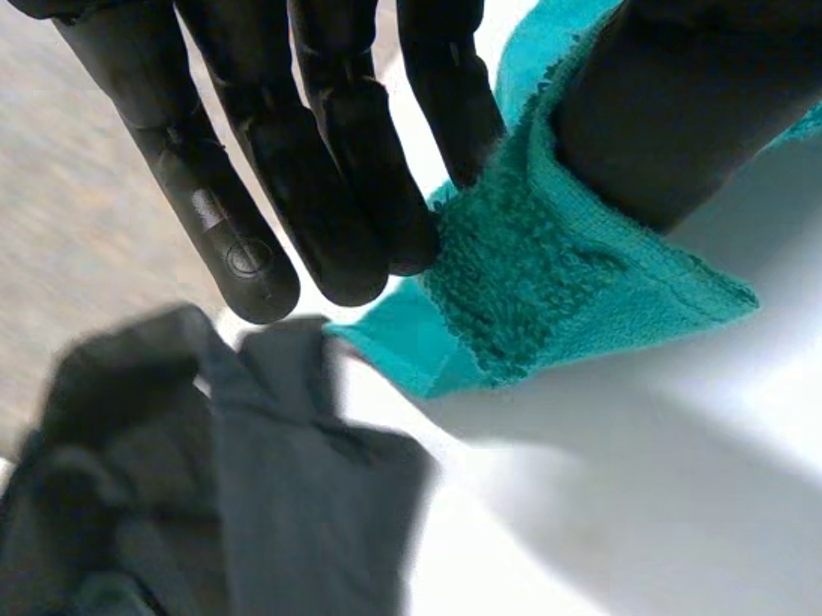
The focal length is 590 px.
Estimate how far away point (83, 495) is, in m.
0.291
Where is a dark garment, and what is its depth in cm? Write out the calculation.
Pixel: (172, 525)
Endpoints: (6, 486), (421, 486)
Size in pixels = 421 - 6 = 415 px
Actual size ≈ 20.2 cm
Depth = focal length * actual size / size in pixels = 590 * 20.2 / 415 = 28.7 cm
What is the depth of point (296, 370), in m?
0.362
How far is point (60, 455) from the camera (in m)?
0.296
